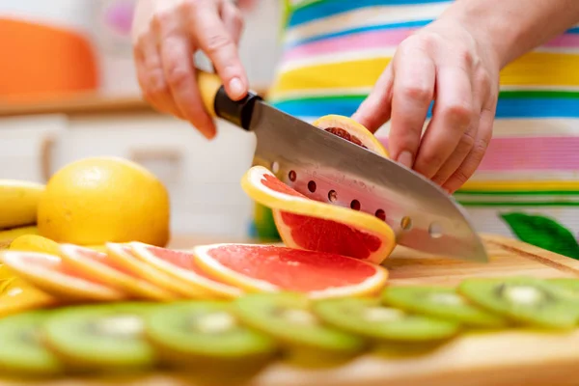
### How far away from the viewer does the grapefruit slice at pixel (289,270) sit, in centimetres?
Looks like 41.2cm.

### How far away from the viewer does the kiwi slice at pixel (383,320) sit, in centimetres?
Looks like 34.9cm.

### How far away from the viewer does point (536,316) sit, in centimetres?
Looks like 35.8cm.

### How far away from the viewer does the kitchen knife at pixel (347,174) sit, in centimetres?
Looks like 45.7cm.

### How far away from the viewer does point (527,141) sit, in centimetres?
Looks like 56.6cm.

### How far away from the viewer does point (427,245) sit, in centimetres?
Looks like 43.7cm.

